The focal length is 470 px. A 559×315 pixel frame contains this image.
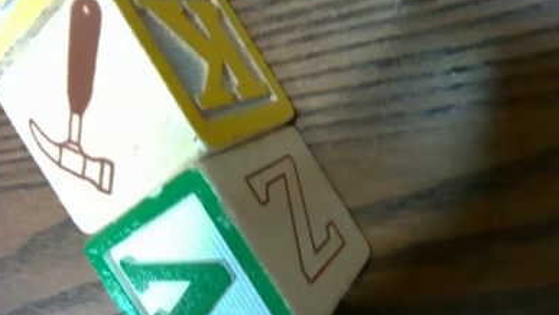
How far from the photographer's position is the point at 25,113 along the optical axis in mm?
80

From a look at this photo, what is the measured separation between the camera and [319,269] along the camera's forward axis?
7.5 centimetres

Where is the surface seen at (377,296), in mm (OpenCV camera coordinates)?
(20, 28, 93)

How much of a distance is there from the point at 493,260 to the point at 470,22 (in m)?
0.042

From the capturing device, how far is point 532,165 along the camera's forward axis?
0.075 m

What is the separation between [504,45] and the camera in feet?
0.238

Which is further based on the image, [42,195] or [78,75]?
[42,195]

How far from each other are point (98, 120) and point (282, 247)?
0.034 meters

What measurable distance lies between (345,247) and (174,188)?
0.033m

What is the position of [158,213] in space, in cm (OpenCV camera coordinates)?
(-1.8, 0.8, 7.2)

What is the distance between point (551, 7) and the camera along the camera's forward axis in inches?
2.69

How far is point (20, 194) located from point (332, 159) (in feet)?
0.303

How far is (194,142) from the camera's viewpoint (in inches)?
2.62

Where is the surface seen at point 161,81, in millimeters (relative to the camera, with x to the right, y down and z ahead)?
(-16, -10, 67)

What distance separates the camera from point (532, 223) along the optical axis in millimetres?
77

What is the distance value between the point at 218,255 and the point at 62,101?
3.4 centimetres

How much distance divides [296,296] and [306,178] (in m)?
0.024

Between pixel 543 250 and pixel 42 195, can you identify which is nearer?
pixel 543 250

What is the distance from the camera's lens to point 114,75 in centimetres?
7.0

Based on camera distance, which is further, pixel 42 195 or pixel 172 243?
pixel 42 195

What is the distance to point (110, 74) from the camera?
7.0 centimetres
